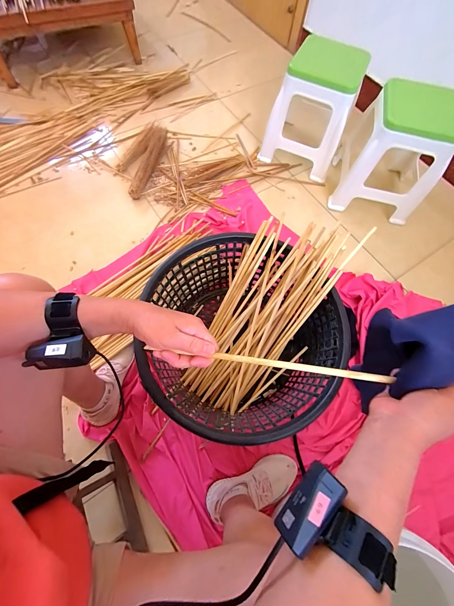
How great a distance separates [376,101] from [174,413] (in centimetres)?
114.0

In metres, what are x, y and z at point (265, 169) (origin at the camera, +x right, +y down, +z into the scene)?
(0.163, -0.569, 1.063)

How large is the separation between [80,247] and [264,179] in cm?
77.4

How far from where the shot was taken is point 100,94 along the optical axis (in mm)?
1197

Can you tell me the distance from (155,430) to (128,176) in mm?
939

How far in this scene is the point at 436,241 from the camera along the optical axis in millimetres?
957

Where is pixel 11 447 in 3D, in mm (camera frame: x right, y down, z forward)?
(-310, 207, 357)

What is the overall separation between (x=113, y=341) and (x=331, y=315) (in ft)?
1.961

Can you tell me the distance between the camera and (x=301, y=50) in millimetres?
850

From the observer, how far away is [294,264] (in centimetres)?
65.0

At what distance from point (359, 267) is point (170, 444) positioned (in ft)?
2.817

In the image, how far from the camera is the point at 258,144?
1155mm

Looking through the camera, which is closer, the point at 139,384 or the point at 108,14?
the point at 139,384

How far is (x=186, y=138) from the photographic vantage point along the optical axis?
43.38 inches

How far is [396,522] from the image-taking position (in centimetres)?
22.1

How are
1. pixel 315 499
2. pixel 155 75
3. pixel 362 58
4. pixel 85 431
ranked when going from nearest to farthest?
pixel 315 499 → pixel 85 431 → pixel 362 58 → pixel 155 75

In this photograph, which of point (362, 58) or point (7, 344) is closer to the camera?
point (7, 344)

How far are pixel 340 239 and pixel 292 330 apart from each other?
0.838ft

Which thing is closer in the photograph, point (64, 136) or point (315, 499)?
point (315, 499)

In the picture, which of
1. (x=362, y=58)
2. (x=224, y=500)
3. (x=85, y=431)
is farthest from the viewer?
(x=362, y=58)

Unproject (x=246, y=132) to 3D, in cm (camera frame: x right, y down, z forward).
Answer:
(9.0, -79.0, 115.1)

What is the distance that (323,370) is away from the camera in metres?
0.307

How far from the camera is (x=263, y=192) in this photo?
3.361 feet
